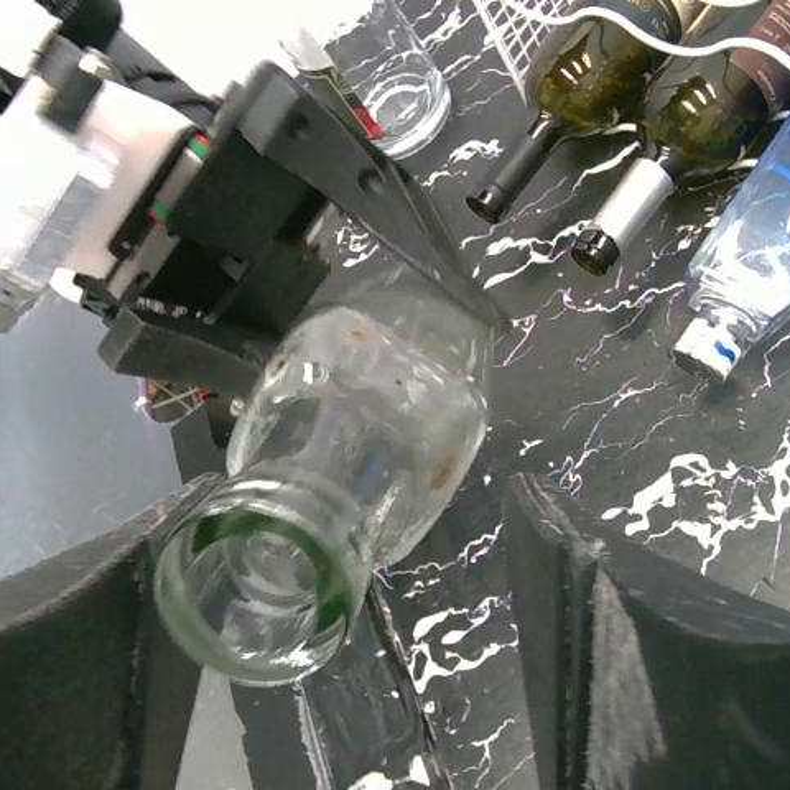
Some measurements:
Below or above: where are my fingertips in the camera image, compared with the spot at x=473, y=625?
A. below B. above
B.
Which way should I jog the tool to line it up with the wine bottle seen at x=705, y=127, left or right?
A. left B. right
B.
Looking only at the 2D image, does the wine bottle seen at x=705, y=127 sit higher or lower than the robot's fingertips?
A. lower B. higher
B.
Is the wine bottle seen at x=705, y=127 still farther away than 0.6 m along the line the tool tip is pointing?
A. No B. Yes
A.
